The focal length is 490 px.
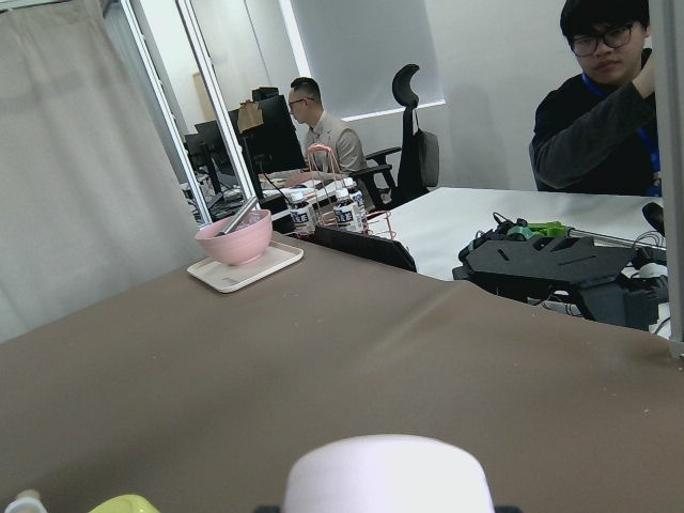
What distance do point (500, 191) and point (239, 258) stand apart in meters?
0.858

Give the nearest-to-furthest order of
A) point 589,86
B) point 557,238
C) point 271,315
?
point 557,238, point 271,315, point 589,86

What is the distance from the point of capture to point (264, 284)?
1.068 m

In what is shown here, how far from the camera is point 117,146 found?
1.809 m

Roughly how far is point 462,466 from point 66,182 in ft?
6.338

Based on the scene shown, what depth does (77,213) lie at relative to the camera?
5.793ft

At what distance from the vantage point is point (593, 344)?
22.40 inches

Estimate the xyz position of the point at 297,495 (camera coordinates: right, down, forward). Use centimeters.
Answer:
(-1.1, 6.0, 12.3)

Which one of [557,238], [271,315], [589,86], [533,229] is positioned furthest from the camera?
[589,86]

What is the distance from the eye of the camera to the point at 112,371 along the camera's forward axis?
87.3cm

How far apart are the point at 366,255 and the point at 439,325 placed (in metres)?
0.365

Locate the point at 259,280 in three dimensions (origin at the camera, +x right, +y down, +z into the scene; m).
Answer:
(-0.188, 0.057, 1.106)

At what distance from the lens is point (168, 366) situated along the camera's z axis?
2.724 ft

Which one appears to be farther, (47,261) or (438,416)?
(47,261)

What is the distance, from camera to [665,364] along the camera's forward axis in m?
0.506

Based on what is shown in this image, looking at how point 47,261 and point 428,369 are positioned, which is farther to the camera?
point 47,261

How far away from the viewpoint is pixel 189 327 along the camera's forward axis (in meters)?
0.960

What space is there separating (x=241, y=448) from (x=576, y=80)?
1.259 m

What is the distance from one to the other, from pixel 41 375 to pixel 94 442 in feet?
1.190

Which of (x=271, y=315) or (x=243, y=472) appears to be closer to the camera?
(x=243, y=472)

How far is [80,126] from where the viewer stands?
174.6 centimetres

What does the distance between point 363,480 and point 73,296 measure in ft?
6.332

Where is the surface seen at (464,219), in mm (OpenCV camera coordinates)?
(346, -101, 1413)
